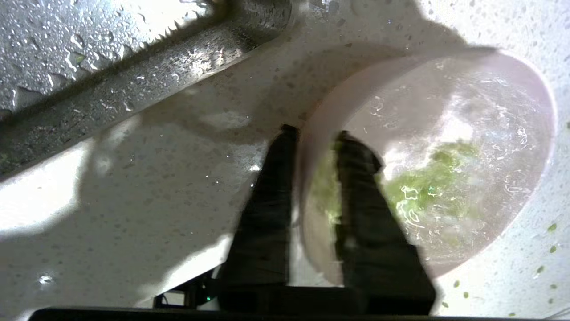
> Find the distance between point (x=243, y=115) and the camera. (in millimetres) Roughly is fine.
155 mm
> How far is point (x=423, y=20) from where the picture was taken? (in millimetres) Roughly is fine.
163 mm
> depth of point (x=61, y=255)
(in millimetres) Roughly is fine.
160 mm
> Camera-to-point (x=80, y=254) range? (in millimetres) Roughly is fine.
164 mm
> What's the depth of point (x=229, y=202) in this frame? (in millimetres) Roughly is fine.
176 mm
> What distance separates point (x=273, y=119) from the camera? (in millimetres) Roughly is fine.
160 mm
